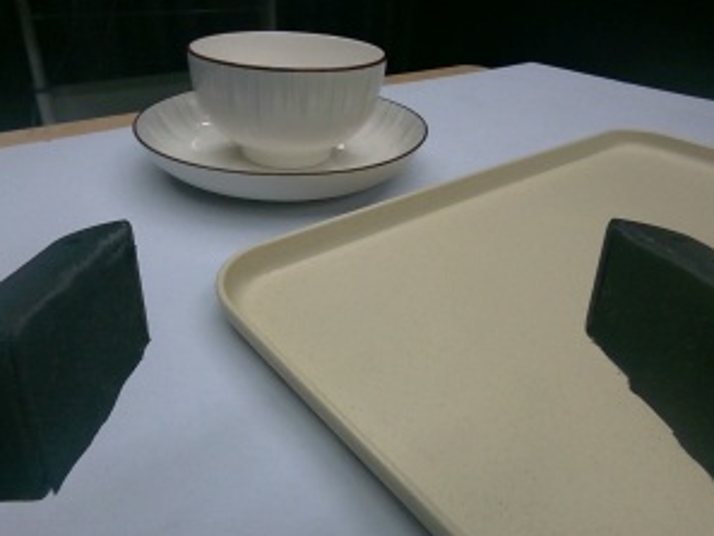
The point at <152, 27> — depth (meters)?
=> around 1.668 m
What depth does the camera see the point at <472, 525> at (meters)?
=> around 0.134 m
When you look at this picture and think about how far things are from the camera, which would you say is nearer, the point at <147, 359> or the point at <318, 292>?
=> the point at <147, 359>
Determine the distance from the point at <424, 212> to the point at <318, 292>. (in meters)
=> around 0.096 m
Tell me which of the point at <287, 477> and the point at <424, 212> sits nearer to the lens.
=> the point at <287, 477>
